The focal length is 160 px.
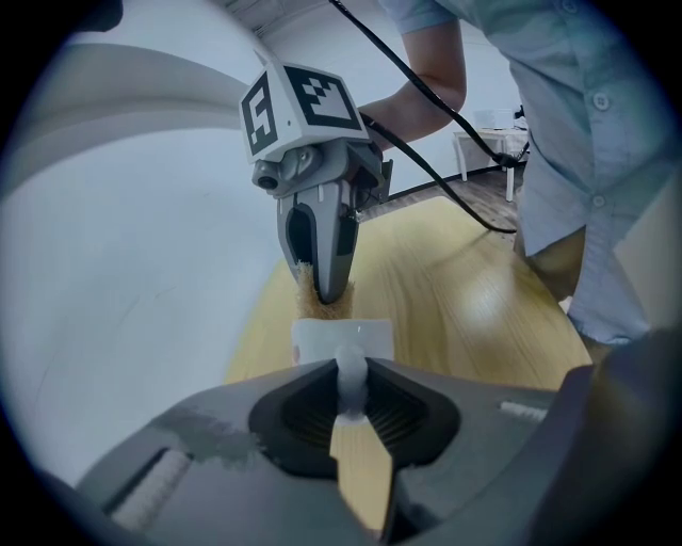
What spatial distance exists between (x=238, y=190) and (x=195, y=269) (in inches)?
14.03

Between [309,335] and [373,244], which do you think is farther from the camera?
[373,244]

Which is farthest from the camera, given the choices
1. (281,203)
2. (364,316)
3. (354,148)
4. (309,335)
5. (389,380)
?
(364,316)

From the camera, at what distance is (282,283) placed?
18.71 inches

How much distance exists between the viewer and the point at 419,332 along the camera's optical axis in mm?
194

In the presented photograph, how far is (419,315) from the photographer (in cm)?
21.1

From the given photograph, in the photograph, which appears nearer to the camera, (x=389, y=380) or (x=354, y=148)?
(x=389, y=380)

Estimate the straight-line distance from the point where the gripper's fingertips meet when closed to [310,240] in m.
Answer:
0.118

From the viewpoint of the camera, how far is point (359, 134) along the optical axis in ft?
0.327

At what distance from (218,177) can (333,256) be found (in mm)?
591

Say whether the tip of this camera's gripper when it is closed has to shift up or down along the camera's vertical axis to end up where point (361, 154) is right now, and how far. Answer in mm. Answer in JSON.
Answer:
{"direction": "up", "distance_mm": 145}

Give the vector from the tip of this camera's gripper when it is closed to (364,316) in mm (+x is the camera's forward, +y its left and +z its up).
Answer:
(141, -26, -13)

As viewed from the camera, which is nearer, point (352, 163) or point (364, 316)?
point (352, 163)

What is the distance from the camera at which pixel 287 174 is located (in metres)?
0.113

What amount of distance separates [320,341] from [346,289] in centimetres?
5.9

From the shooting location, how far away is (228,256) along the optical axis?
0.411m

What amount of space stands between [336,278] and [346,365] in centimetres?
7.2

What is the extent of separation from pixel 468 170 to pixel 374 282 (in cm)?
271.5

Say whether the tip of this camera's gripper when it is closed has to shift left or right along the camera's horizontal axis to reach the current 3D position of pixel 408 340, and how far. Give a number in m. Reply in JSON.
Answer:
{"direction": "right", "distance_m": 0.077}

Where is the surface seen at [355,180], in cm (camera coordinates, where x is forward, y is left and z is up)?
(12.4, -1.0, 7.9)

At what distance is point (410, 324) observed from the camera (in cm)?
20.7

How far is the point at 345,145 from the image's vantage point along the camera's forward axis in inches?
3.66

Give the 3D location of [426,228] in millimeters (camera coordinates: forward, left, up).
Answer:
(341, -193, 107)

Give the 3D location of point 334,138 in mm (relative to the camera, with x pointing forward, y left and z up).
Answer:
(90, 6, 93)

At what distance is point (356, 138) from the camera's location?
0.098 meters

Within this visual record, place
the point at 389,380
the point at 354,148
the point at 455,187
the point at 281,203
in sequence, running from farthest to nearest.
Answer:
the point at 455,187, the point at 281,203, the point at 354,148, the point at 389,380

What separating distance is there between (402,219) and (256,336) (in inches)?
18.94
